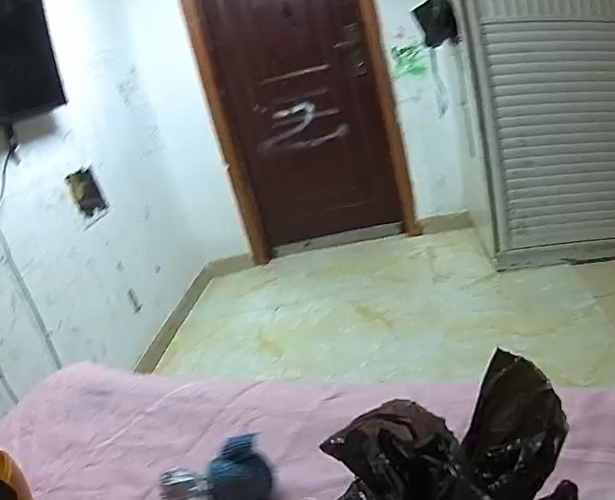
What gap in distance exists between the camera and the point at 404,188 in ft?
8.419

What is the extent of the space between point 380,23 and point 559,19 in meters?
0.888

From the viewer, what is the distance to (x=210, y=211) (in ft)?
9.003

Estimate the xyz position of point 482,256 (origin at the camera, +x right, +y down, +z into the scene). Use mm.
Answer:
(781, 11, 2205)

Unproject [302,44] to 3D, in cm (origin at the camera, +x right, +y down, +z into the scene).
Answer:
(-5.9, -104.1, 241.4)

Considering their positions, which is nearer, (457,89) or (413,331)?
(413,331)

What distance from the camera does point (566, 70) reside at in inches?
66.63

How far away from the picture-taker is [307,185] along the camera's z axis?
267.1cm

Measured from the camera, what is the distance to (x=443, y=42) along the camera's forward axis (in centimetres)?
197.4

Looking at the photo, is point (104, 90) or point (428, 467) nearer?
point (428, 467)

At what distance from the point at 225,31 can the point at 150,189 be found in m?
0.869

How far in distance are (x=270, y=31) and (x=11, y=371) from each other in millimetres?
1913

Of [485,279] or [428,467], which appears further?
[485,279]

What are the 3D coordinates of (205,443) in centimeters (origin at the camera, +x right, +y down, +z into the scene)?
(-6.5, 11.3, 28.8)

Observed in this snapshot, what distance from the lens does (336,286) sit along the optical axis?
7.522ft

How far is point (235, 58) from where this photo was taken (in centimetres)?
246.5

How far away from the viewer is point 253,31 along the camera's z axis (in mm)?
2412

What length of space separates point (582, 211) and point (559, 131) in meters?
0.359

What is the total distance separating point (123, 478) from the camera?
0.279m

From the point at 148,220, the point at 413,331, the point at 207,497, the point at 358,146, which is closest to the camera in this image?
the point at 207,497

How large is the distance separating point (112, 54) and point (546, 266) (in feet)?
7.131

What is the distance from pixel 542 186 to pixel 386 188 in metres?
0.903

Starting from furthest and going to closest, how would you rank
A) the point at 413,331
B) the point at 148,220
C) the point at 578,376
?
the point at 148,220 > the point at 413,331 > the point at 578,376
